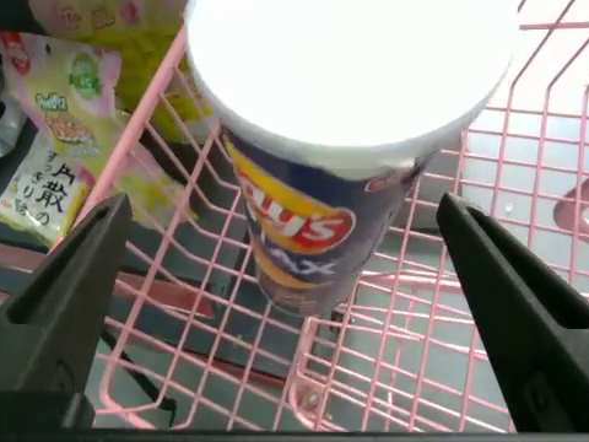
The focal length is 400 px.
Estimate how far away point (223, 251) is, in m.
0.411
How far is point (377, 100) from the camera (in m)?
0.075
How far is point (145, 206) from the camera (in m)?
0.401
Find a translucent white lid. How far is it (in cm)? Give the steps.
Pixel: (344, 80)
Edges: (198, 84), (496, 84)
Apparent size = 496 - 198 = 298 px
True size: about 5.8 cm
Distance from the camera = focal length * true size / apparent size = 400 * 5.8 / 298 = 7.8 cm
